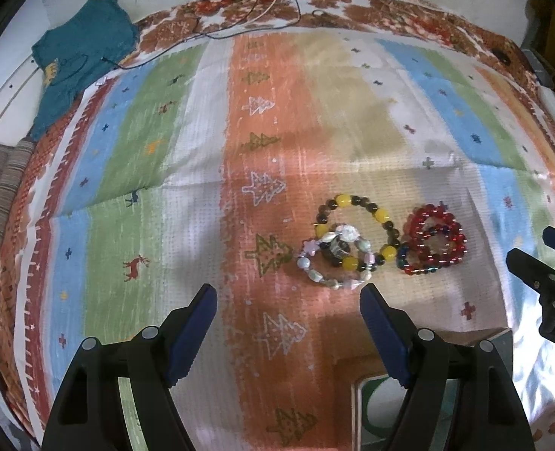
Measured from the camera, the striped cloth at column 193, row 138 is 26.0 cm away.
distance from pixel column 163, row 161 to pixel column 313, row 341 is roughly 24.9 cm
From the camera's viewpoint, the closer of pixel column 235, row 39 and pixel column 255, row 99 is pixel column 255, row 99.
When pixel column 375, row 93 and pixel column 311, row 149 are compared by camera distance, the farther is pixel column 375, row 93.
